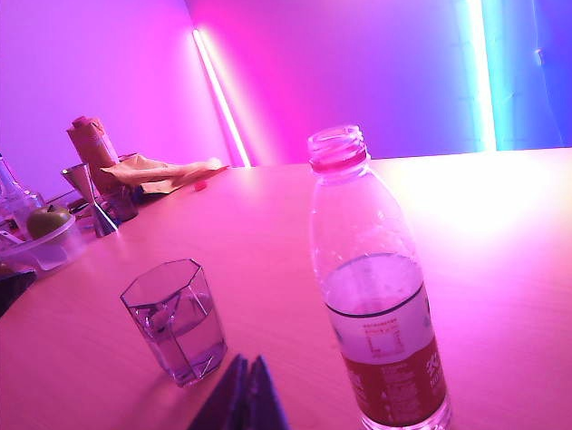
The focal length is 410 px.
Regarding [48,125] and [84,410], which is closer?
[84,410]

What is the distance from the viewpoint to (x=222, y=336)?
0.438 metres

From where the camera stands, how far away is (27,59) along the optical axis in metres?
1.628

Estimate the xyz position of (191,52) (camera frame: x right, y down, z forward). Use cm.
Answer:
(-54.3, -93.8, 238.7)

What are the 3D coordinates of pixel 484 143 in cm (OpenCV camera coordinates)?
(87.1, -31.2, 180.7)

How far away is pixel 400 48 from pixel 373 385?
1.829 m

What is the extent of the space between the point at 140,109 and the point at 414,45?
133.9 cm

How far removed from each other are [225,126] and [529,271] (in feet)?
7.777

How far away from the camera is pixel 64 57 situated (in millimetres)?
1756

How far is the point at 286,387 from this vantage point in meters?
0.376

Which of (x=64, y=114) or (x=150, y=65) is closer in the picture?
(x=64, y=114)

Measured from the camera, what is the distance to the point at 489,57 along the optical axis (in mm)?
1646

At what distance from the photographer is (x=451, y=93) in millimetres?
1782

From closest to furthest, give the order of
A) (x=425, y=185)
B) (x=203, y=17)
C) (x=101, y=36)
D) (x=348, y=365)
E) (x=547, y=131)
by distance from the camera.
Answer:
(x=348, y=365)
(x=425, y=185)
(x=547, y=131)
(x=101, y=36)
(x=203, y=17)

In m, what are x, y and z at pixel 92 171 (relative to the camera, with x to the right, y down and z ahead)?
(-0.509, -0.116, 1.097)

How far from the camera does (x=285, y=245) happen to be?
629mm

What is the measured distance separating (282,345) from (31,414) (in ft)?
0.927

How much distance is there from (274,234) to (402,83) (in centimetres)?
146.7

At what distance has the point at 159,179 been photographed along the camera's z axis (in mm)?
1096

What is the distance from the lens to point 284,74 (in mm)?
2232

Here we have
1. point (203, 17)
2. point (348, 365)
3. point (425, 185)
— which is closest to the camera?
point (348, 365)

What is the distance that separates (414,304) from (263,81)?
7.400 ft

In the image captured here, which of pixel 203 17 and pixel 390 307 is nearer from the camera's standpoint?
pixel 390 307
